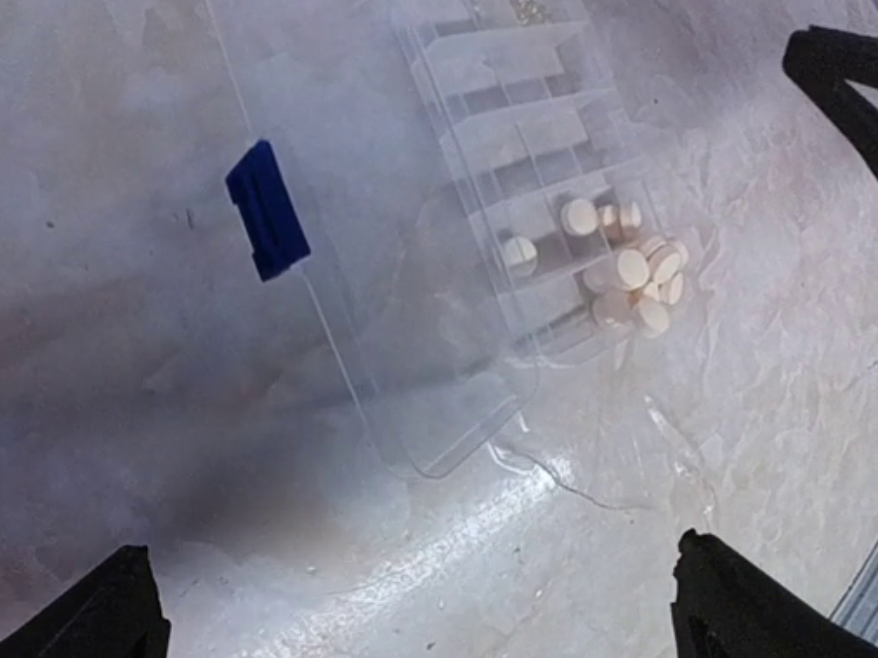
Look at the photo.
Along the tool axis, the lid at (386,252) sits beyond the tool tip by 9.4 cm.
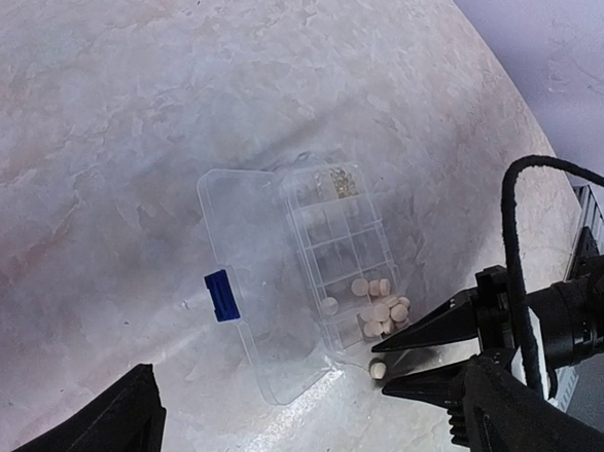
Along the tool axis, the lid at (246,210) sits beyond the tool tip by 14.6 cm.
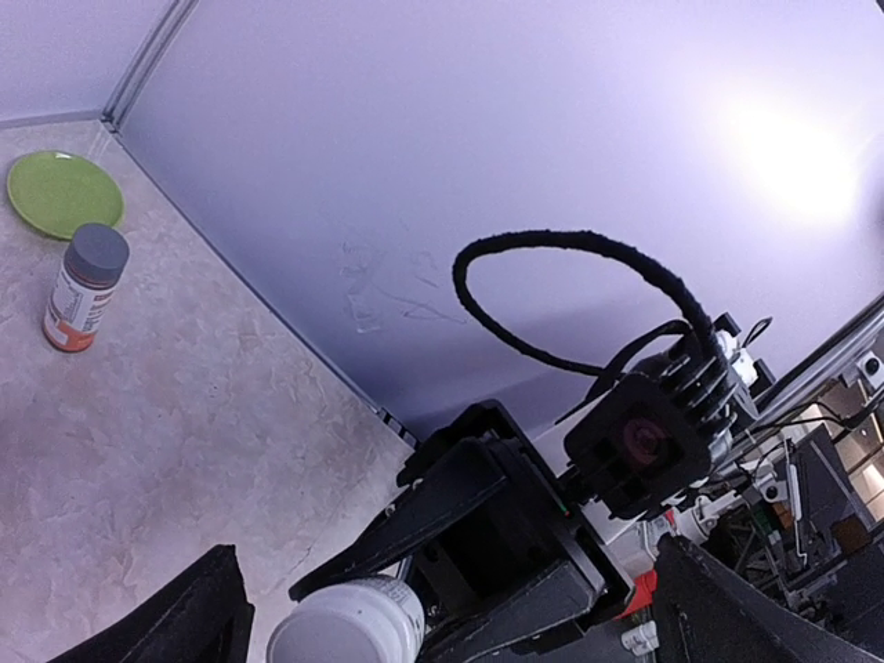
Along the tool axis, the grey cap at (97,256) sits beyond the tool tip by 23.5 cm.
